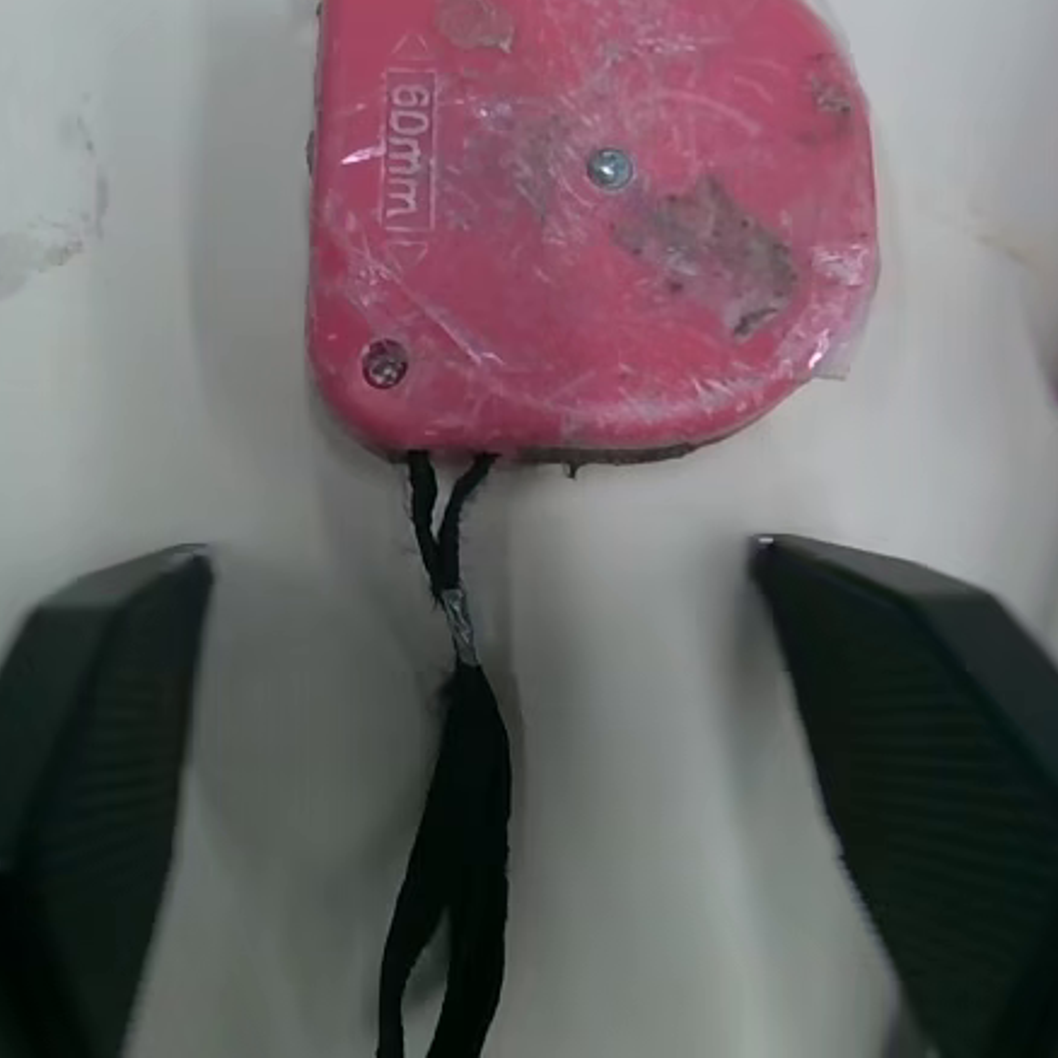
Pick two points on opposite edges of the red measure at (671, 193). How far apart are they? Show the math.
Physical size ≈ 5.9 cm
Edge pixels: (309, 178), (876, 203)
Size in pixels = √((876 - 309)² + (203 - 178)²) = 568 px
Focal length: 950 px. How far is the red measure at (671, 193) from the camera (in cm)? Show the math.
Distance = focal length × physical size / size in pixels = 950 × 5.9 / 568 = 9.9 cm
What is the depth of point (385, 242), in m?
0.093
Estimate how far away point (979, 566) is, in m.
0.105
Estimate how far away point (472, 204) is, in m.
0.094
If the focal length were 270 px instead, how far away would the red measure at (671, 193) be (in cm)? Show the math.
Distance = focal length × physical size / size in pixels = 270 × 5.9 / 568 = 2.8 cm
